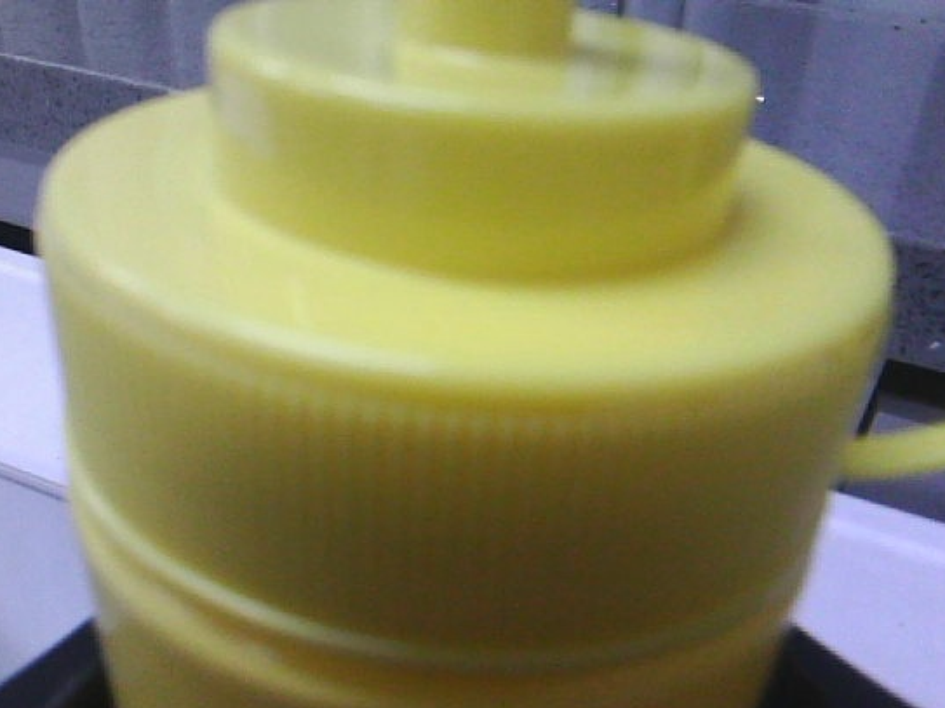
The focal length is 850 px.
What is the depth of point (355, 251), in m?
0.089
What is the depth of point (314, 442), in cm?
4.5
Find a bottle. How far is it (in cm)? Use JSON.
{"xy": [409, 635], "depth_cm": 4.5}
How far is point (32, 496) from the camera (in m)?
0.223
